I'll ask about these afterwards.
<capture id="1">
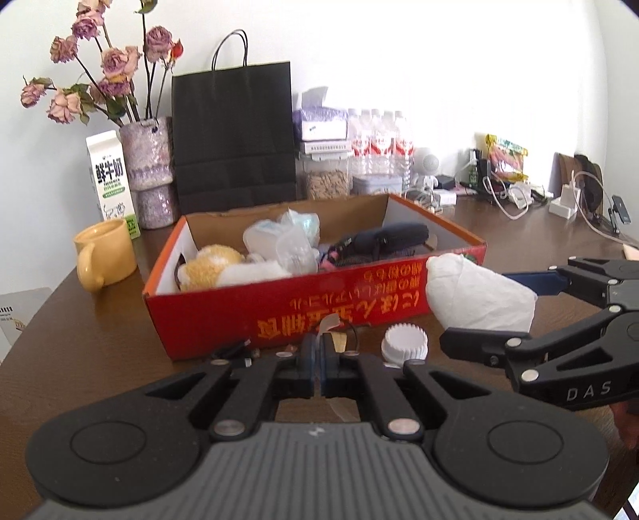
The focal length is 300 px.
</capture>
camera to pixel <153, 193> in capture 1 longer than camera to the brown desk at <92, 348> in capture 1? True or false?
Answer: true
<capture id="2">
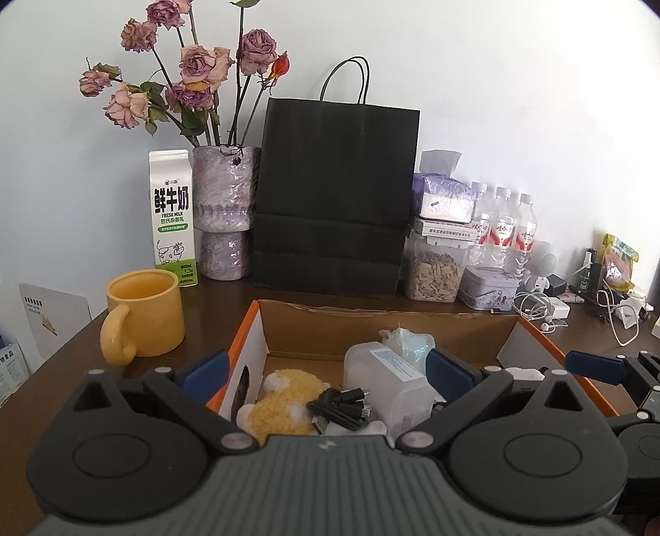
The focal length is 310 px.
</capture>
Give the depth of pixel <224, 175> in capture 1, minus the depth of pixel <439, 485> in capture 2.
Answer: 534 mm
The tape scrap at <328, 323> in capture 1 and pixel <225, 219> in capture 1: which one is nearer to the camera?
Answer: the tape scrap at <328, 323> in capture 1
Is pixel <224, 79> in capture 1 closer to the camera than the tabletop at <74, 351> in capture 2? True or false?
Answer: false
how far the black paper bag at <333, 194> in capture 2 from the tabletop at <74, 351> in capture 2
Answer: 450 mm
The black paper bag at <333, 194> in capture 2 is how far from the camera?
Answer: 487 mm
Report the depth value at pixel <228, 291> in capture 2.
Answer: 505 mm
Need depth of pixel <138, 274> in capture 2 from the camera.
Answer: 346 mm
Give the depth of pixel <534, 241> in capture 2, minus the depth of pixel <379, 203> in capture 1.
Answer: 122 mm
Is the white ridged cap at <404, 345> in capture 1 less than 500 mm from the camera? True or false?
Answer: true
